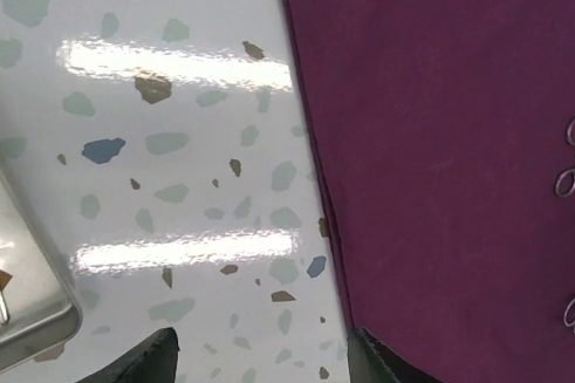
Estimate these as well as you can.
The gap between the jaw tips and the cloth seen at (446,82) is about 23 centimetres.
